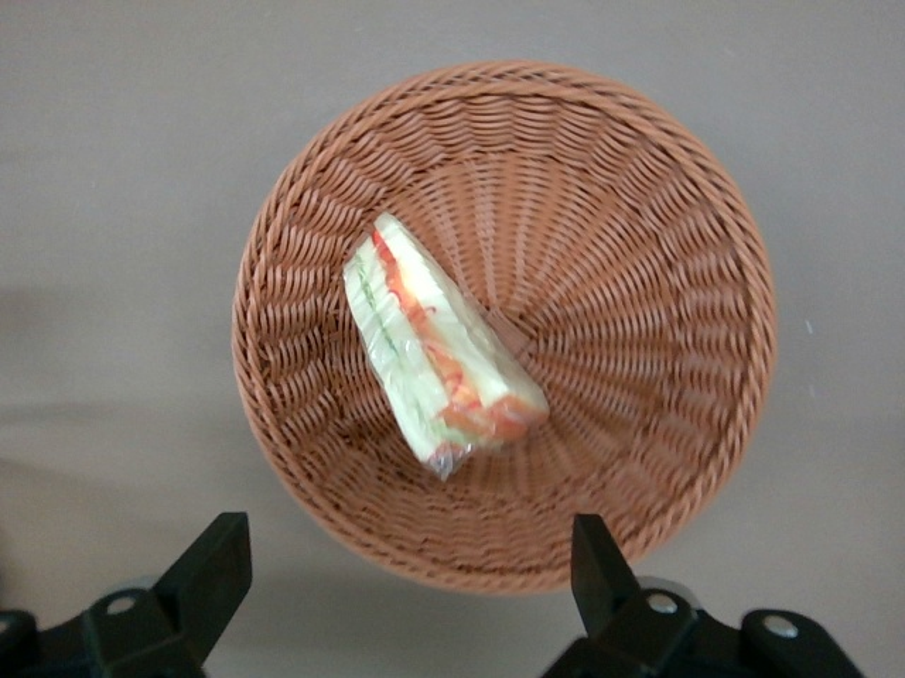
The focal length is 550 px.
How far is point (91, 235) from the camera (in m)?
0.346
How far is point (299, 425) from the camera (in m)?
0.326
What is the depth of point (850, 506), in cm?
36.6
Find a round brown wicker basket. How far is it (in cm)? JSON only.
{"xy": [601, 239], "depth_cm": 32.4}
